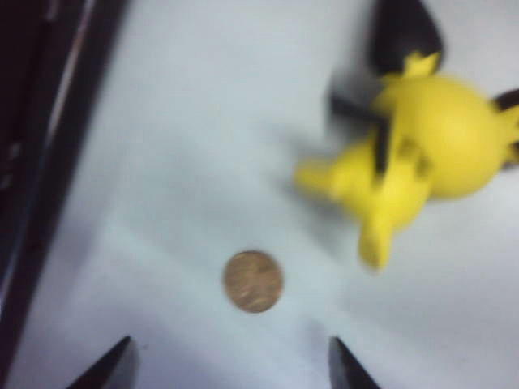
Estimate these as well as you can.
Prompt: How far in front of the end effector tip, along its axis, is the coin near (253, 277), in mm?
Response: 26

